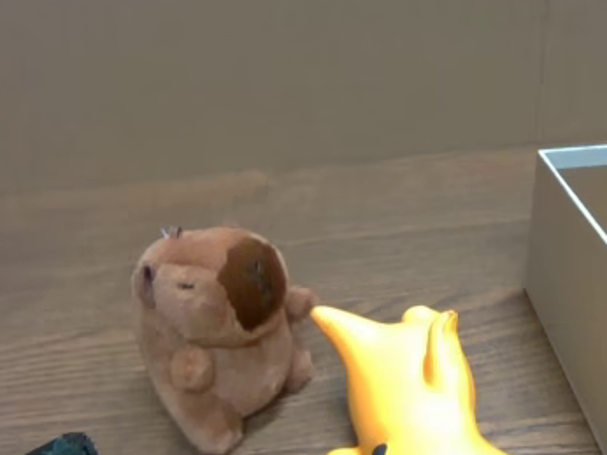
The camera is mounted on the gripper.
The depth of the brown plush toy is 25.8cm.
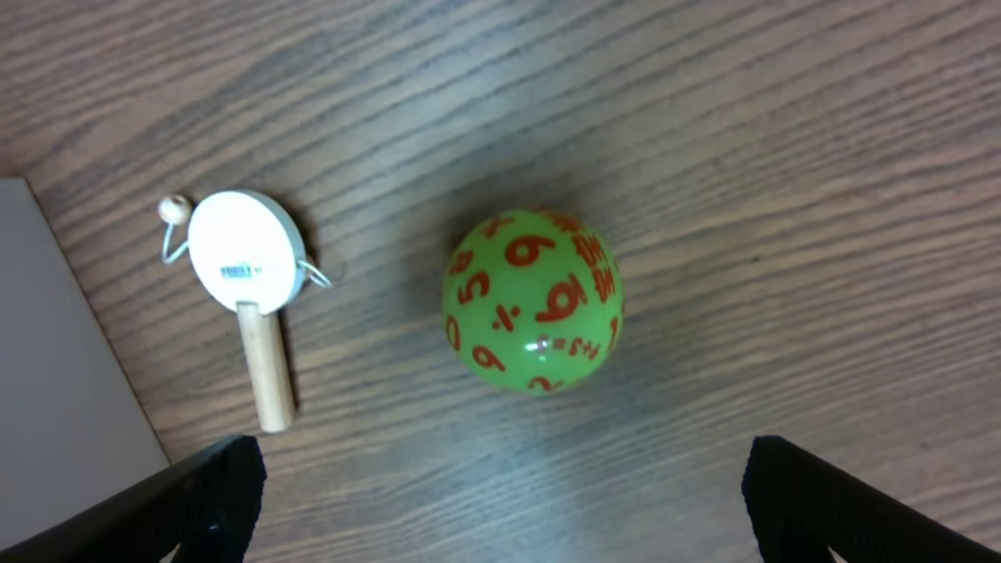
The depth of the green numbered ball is 15.3cm.
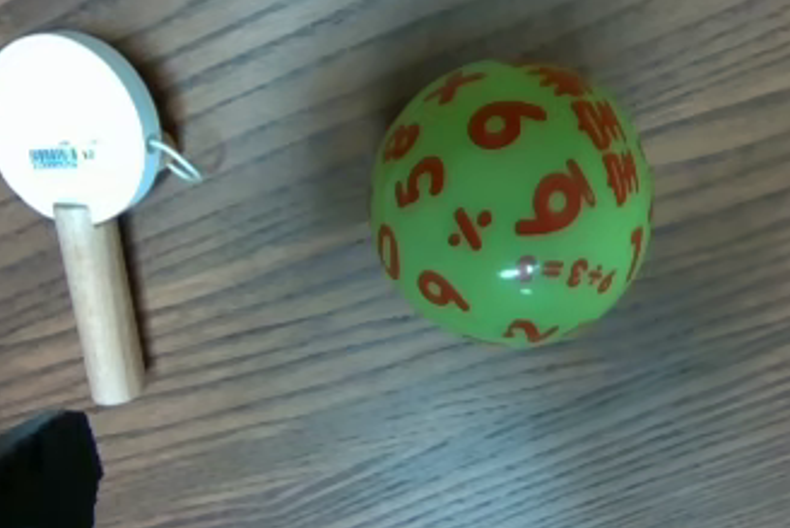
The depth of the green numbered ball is 15.3cm.
